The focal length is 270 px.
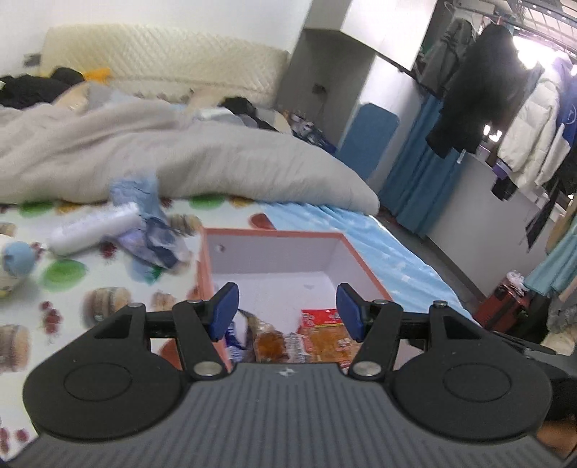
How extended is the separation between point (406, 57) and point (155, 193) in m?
2.00

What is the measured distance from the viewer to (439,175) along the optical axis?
2002 mm

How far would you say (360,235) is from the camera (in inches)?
32.77

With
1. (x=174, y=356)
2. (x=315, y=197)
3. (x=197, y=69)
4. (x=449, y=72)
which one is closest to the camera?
(x=174, y=356)

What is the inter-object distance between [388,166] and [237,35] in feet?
5.67

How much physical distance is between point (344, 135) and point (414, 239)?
44.56 inches

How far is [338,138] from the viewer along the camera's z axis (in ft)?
6.41

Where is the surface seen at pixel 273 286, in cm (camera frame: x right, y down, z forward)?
(-3.3, 12.5, 56.4)

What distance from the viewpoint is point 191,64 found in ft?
4.91

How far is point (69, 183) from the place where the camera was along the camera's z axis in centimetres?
50.2

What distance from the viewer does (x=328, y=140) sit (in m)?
2.04

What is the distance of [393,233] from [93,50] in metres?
2.74

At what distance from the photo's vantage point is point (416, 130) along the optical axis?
2.12 meters

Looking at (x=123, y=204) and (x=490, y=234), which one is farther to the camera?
(x=490, y=234)

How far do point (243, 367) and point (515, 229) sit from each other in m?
2.33

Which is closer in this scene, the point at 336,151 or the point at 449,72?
the point at 449,72

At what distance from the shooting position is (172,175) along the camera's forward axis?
26.12 inches

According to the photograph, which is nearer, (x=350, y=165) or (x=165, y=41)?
(x=165, y=41)

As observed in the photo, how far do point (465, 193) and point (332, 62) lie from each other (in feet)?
5.13

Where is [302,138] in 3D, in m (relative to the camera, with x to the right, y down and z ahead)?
(0.100, -0.664, 1.950)

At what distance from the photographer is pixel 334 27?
1.37m

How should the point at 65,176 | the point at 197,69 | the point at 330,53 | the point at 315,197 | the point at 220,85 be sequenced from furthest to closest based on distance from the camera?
the point at 330,53 > the point at 220,85 > the point at 197,69 > the point at 315,197 > the point at 65,176

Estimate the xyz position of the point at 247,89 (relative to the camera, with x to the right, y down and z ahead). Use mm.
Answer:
(-302, -1004, 1780)
